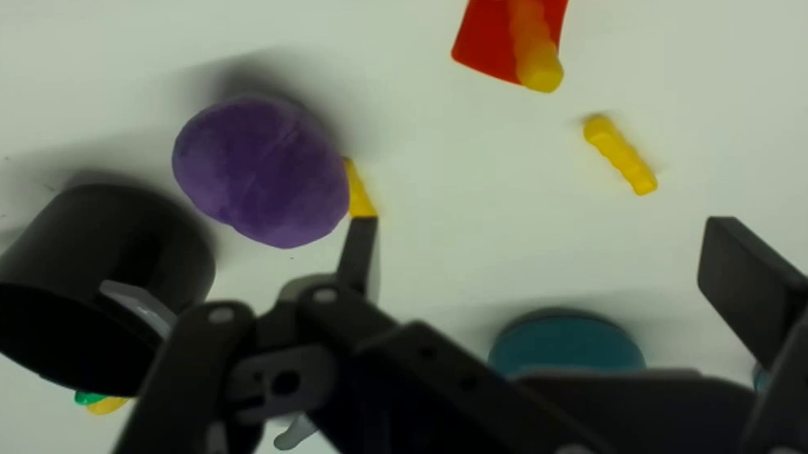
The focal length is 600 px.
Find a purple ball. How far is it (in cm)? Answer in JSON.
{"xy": [257, 159], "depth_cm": 26.6}
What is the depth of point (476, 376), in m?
0.087
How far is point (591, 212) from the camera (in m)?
0.340
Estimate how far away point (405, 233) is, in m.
0.367
